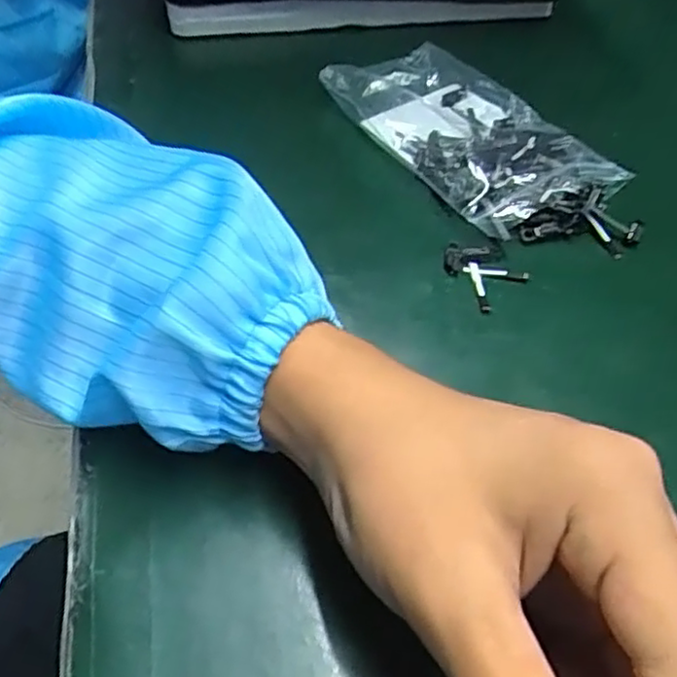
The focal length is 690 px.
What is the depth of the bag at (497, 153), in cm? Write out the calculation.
Endpoints: (368, 65), (629, 241)
Real size ≈ 16.3 cm
Size in the image = √((629 − 368)² + (241 − 65)²) = 315 px
Depth = focal length × real size ÷ size in the image = 690 × 16.3 ÷ 315 = 35.7 cm
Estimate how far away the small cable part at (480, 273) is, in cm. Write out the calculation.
Endpoints: (443, 253), (491, 307)
Real size ≈ 3.1 cm
Size in the image = √((491 − 443)² + (307 − 253)²) = 72 px
Depth = focal length × real size ÷ size in the image = 690 × 3.1 ÷ 72 = 29.7 cm
